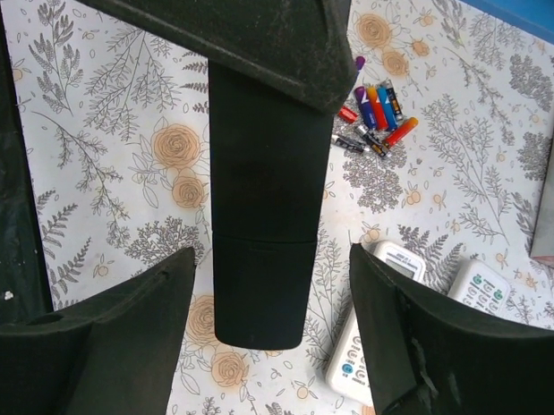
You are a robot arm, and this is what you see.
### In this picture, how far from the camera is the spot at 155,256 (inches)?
About 11.0 inches.

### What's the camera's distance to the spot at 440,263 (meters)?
About 0.335 meters.

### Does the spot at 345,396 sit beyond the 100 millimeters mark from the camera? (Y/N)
Y.

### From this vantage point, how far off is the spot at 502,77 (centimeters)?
About 39.4 centimeters.

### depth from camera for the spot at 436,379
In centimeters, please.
About 6.9 centimeters.

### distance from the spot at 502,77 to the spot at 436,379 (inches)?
About 17.1 inches.

